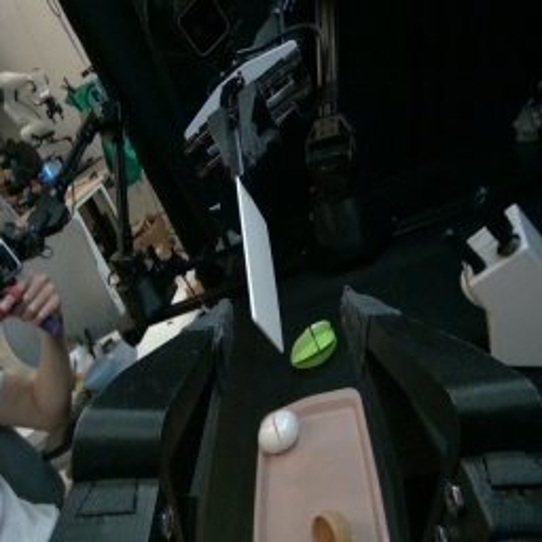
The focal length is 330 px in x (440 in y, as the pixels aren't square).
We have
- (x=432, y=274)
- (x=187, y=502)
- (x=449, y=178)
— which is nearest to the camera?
(x=187, y=502)

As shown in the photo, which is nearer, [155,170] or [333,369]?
[333,369]

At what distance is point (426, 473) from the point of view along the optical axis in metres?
0.10

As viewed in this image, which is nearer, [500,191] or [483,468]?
[483,468]

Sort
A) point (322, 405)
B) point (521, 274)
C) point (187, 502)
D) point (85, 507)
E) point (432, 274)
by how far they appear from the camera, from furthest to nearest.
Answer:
point (432, 274)
point (322, 405)
point (521, 274)
point (187, 502)
point (85, 507)

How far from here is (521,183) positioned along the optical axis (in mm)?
687

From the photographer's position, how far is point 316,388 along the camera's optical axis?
1.705ft

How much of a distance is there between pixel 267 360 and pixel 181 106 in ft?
1.67

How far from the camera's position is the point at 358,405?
461 mm

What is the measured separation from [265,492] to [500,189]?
0.66m

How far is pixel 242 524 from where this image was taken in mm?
415

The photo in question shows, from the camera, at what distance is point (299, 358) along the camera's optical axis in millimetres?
544

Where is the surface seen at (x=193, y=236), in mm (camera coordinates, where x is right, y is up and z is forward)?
(-247, 78, 1041)

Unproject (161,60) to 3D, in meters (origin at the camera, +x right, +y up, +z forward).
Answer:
(-0.258, 0.365, 0.768)

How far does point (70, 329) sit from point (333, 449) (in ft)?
5.21

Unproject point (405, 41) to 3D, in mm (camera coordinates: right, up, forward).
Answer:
(289, 373, 719)

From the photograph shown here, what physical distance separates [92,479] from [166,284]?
0.87 m

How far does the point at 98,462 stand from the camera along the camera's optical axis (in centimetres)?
7.0

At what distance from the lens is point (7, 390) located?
2.282 ft

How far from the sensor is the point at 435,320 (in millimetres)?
522

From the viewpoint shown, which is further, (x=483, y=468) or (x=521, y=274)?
(x=521, y=274)

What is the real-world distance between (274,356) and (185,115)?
0.50 meters

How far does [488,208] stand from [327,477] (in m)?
0.30
